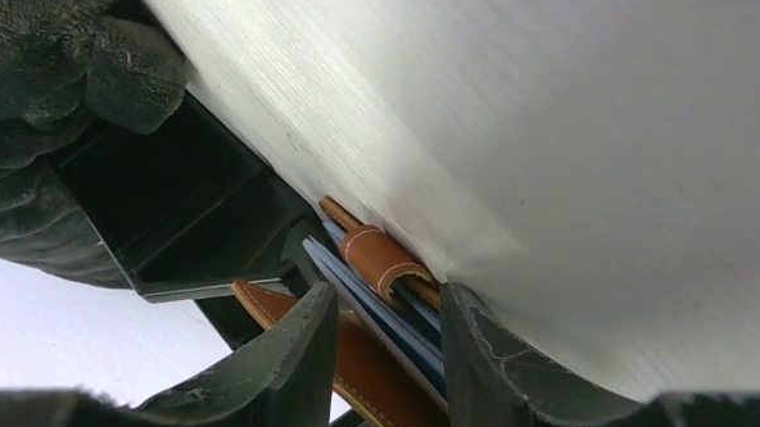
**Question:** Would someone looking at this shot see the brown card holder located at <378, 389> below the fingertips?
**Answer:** Yes.

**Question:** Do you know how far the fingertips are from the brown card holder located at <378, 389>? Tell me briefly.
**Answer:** About 1.1 inches.

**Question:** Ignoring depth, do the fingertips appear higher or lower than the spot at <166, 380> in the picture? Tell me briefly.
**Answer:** The fingertips are higher in the picture.

